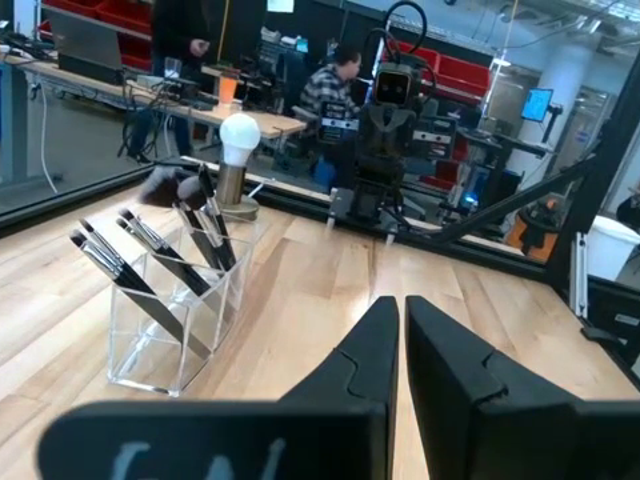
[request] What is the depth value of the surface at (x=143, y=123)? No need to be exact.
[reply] The surface at (x=143, y=123) sits about 96 in away.
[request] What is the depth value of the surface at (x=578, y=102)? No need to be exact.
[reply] The surface at (x=578, y=102) sits about 146 in away.
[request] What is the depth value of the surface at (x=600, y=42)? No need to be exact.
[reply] The surface at (x=600, y=42) sits about 144 in away.
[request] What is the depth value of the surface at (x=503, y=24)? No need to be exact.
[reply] The surface at (x=503, y=24) sits about 150 in away.
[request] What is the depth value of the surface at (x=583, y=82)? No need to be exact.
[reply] The surface at (x=583, y=82) sits about 146 in away.
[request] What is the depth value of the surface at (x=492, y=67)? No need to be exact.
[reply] The surface at (x=492, y=67) sits about 147 in away.
